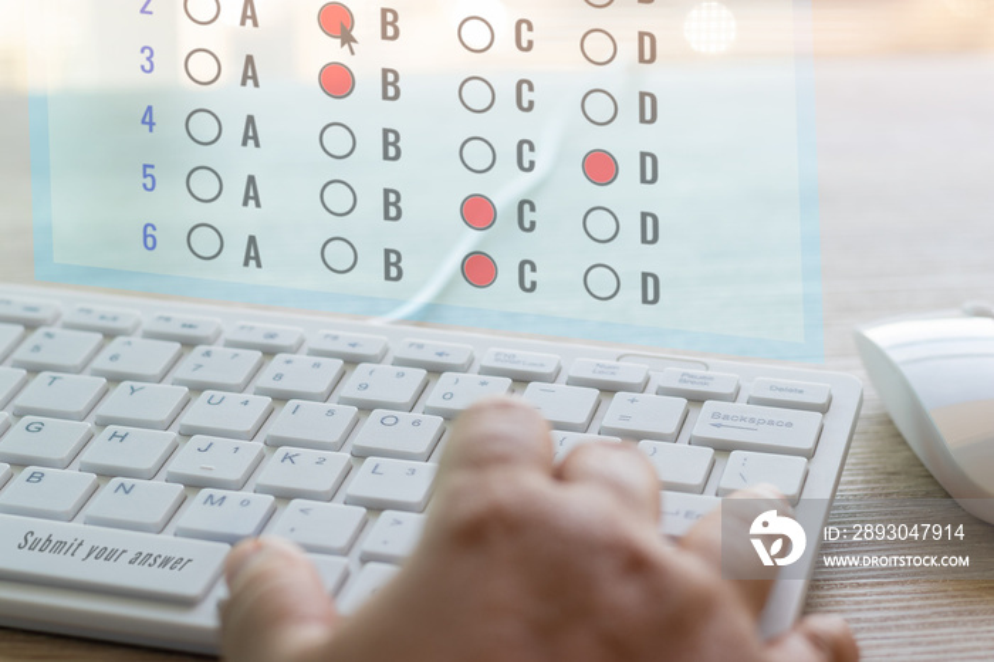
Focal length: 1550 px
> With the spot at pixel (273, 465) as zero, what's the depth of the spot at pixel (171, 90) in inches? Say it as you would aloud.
two inches
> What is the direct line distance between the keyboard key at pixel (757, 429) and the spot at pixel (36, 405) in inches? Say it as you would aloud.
six inches
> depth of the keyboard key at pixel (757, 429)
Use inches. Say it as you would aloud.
twelve inches
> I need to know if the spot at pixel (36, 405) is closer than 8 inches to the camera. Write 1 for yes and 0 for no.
0
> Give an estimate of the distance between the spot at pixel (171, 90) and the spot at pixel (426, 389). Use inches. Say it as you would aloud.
four inches
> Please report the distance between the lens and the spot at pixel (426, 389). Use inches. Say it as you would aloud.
thirteen inches
